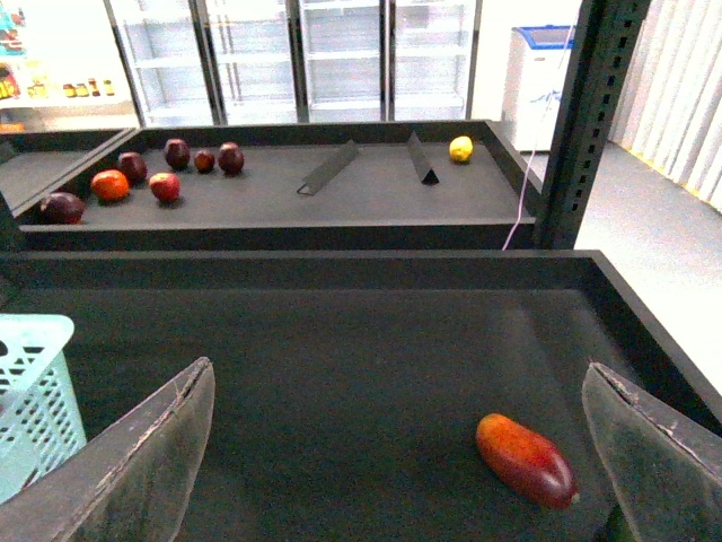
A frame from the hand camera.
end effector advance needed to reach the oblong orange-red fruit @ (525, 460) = 0.24 meters
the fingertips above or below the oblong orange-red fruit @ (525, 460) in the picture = Above
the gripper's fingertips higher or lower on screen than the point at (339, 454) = Higher
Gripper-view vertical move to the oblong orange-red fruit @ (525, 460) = Down
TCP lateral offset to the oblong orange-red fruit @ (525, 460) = Right by 0.17 meters
